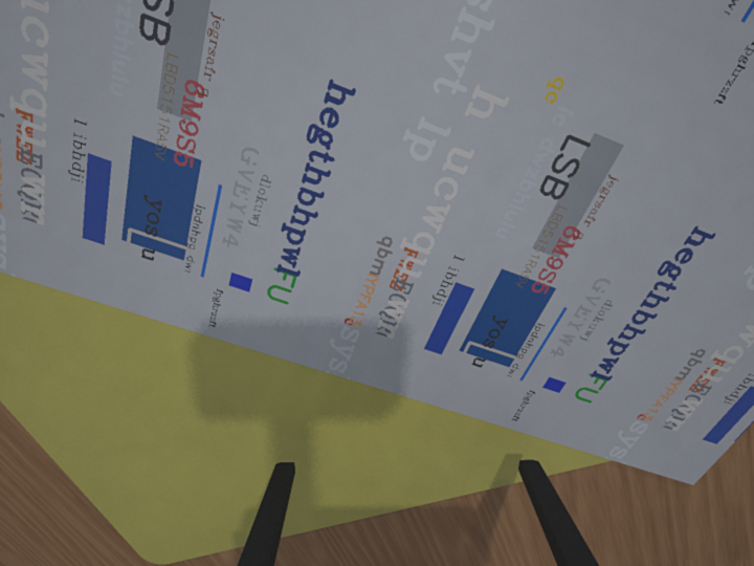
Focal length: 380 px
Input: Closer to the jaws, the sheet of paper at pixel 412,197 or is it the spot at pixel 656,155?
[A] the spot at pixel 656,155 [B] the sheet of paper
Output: [B] the sheet of paper
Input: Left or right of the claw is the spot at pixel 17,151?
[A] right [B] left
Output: [B] left
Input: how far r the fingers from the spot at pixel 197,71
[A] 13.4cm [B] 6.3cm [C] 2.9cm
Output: [A] 13.4cm
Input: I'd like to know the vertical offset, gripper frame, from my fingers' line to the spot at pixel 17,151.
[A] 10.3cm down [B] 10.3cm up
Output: [B] 10.3cm up
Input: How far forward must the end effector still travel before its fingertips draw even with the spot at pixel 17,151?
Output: 1.1cm
